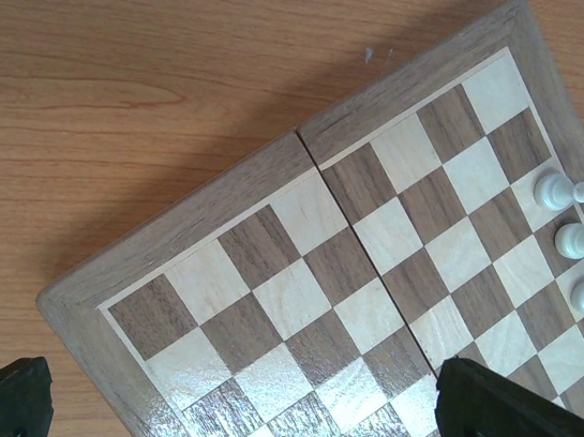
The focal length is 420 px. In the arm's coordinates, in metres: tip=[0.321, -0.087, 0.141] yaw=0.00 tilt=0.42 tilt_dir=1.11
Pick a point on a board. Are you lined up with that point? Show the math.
Board: pixel (265, 332)
Spot straight below the gripper: (201, 293)
Offset right in the image: about 0.031 m
Offset up in the image: about -0.020 m
Image right, in the arm's axes = (cos(yaw), sin(yaw)) = (cos(0.00), sin(0.00)) = (1.000, 0.000)
Image up, in the arm's axes = (-sin(yaw), cos(yaw)) = (0.000, 1.000)
Move = offset right * image right + offset up * image up = 0.031 * (1.000, 0.000) + (-0.020) * (0.000, 1.000) = (0.031, -0.020) m
Goal = tip + move = (0.321, -0.087) + (0.031, -0.020) = (0.352, -0.107) m
Distance to move = sqrt(0.031^2 + (-0.020)^2) = 0.037 m
Lined up (within 0.02 m)? 0.037 >= 0.02, so no
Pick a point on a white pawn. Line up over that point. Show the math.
White pawn: pixel (556, 193)
Spot straight below the gripper: (201, 293)
Offset right in the image: about 0.188 m
Offset up in the image: about 0.048 m
Image right, in the arm's axes = (cos(yaw), sin(yaw)) = (cos(0.00), sin(0.00)) = (1.000, 0.000)
Image up, in the arm's axes = (-sin(yaw), cos(yaw)) = (0.000, 1.000)
Move = offset right * image right + offset up * image up = 0.188 * (1.000, 0.000) + 0.048 * (0.000, 1.000) = (0.188, 0.048) m
Goal = tip + move = (0.321, -0.087) + (0.188, 0.048) = (0.509, -0.039) m
Distance to move = sqrt(0.188^2 + 0.048^2) = 0.194 m
Lined up to begin with (within 0.02 m)? 0.194 >= 0.02, so no
